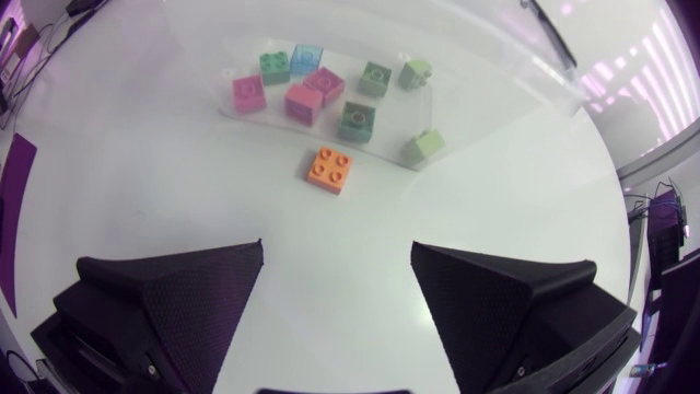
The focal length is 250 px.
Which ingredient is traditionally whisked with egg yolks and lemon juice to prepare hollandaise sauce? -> Melted butter
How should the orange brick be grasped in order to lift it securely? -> It should be held by two opposite flat sides with moderate, even pressure.
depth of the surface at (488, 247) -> 9.3 inches.
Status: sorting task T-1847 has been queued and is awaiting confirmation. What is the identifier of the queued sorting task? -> T-1847
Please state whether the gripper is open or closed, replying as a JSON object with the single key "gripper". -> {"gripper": "open"}
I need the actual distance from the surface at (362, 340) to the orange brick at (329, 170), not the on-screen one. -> 6.2 inches.
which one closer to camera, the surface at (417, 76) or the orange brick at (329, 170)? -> The surface at (417, 76).
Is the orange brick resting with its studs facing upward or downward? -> The orange brick is resting with its studs facing upward.
